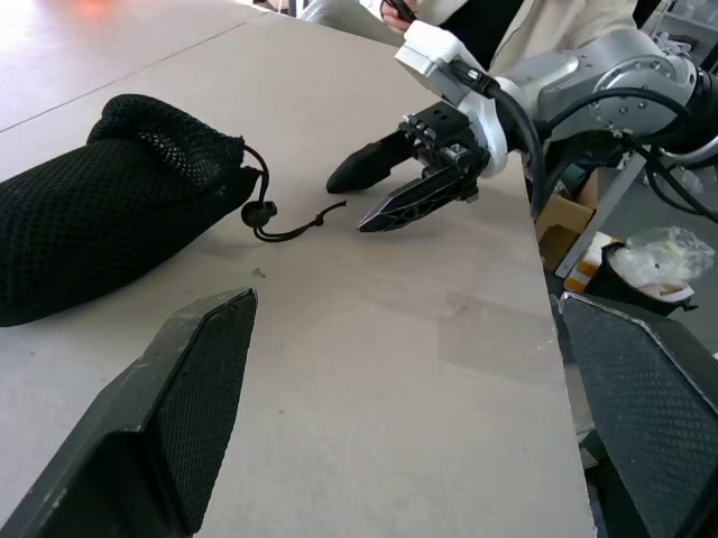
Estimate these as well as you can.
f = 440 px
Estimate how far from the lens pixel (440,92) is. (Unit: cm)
28.7 centimetres
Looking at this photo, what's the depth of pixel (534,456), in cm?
19.5 centimetres
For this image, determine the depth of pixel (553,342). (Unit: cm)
25.5 centimetres
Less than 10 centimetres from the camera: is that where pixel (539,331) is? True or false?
False
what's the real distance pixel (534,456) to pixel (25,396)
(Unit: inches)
8.2 inches
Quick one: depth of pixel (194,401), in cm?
6.9 centimetres
